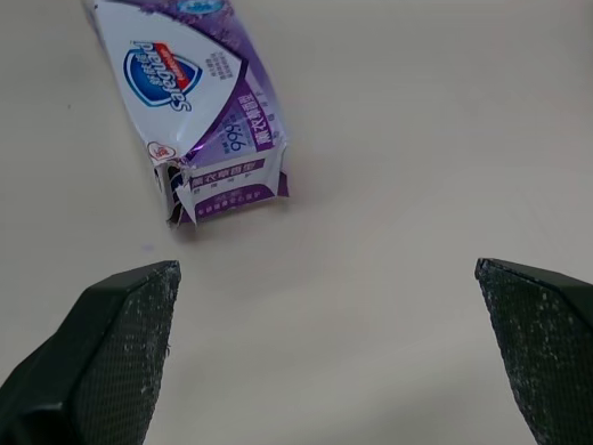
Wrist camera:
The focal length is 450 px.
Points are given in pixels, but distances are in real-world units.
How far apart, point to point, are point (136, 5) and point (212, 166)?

9.3cm.

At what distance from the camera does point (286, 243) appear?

18.0cm.

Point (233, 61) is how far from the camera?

18.8cm.

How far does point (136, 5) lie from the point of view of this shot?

19.9cm.

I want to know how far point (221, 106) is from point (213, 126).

1.0cm.

